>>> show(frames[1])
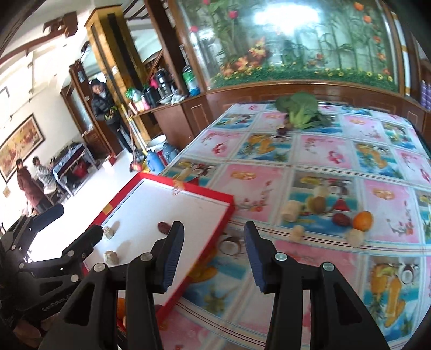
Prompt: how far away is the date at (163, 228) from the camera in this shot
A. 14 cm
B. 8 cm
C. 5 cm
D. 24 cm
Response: D. 24 cm

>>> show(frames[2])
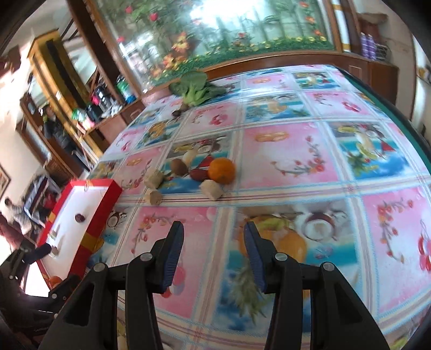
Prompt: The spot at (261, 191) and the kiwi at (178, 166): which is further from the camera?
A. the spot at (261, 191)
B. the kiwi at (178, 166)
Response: B. the kiwi at (178, 166)

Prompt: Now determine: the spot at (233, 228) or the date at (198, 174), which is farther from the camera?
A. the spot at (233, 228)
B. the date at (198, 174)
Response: B. the date at (198, 174)

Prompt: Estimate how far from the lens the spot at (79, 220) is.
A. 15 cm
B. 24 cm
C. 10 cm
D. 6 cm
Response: B. 24 cm

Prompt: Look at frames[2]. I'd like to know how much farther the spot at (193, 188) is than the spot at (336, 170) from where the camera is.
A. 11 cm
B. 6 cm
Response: B. 6 cm

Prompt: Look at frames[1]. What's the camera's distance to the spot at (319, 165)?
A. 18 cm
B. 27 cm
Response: B. 27 cm

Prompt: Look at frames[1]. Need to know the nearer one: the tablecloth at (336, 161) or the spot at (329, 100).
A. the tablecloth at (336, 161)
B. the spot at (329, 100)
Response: A. the tablecloth at (336, 161)

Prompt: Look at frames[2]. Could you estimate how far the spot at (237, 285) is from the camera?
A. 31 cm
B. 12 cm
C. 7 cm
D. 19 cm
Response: B. 12 cm

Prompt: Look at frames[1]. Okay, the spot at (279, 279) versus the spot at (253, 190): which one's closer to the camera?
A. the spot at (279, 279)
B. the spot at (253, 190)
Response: A. the spot at (279, 279)

